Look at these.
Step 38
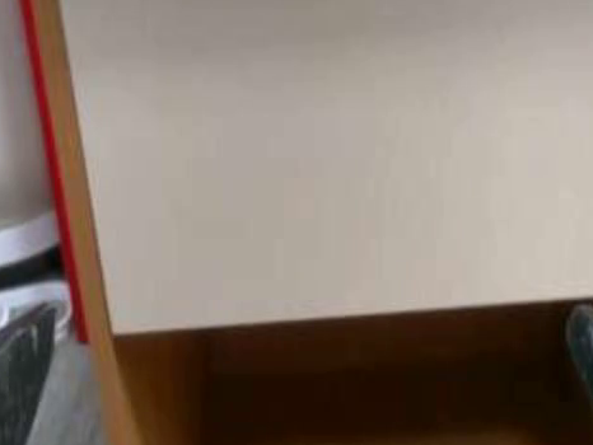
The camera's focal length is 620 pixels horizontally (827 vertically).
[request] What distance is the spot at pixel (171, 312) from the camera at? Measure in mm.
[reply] 316 millimeters.
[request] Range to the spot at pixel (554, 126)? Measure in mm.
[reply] 291 millimeters.
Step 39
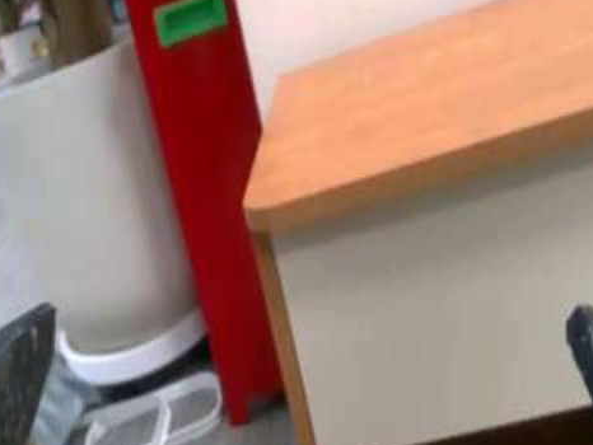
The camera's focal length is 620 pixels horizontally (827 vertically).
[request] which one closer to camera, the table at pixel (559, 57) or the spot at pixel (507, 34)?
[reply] The table at pixel (559, 57).
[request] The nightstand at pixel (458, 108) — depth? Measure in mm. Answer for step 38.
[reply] 287 millimeters.
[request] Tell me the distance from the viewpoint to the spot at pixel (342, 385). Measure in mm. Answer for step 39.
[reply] 428 millimeters.
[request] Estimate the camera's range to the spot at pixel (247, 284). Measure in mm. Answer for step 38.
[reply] 312 millimeters.
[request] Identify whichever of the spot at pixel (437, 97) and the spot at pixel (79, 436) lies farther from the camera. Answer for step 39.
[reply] The spot at pixel (79, 436).
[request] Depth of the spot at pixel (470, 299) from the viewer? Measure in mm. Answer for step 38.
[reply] 316 millimeters.
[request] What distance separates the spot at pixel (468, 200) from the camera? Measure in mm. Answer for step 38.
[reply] 300 millimeters.
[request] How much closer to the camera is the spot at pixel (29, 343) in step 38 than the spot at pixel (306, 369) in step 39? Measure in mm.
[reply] 319 millimeters.
